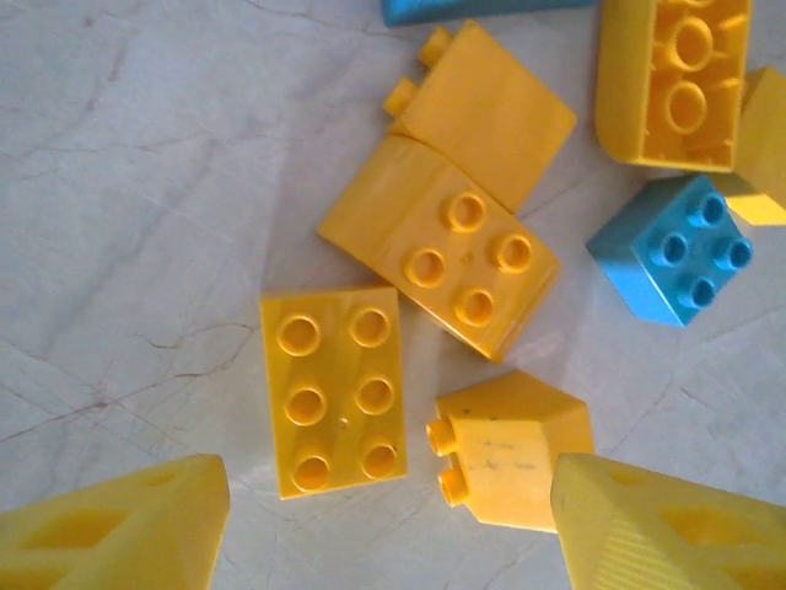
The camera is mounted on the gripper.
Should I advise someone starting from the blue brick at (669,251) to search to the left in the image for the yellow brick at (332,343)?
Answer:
yes
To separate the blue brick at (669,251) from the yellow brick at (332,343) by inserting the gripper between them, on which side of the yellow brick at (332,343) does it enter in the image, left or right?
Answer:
right
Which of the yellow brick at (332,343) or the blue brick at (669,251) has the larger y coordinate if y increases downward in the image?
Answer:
the yellow brick
